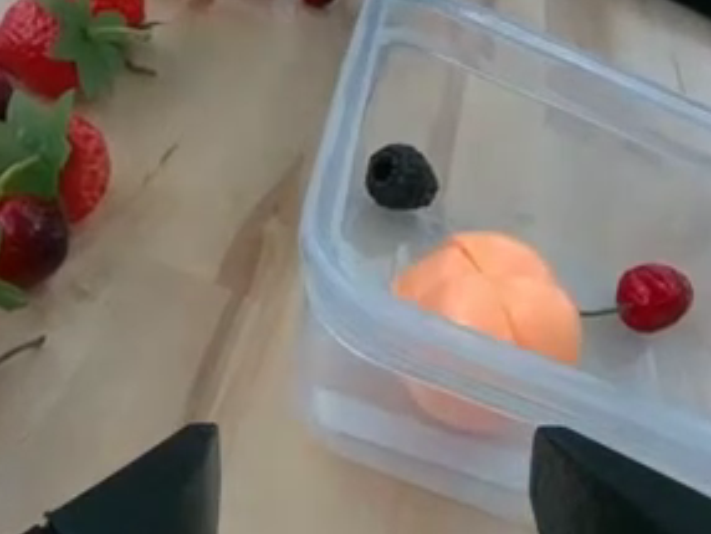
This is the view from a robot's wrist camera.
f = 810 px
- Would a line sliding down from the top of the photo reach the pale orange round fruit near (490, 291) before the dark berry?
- No
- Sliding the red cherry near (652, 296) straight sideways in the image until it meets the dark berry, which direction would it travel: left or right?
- Left
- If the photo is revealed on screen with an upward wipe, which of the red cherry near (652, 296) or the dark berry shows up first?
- The red cherry
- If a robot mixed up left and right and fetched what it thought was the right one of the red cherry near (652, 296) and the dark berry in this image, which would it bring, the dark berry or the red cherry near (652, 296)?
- The dark berry
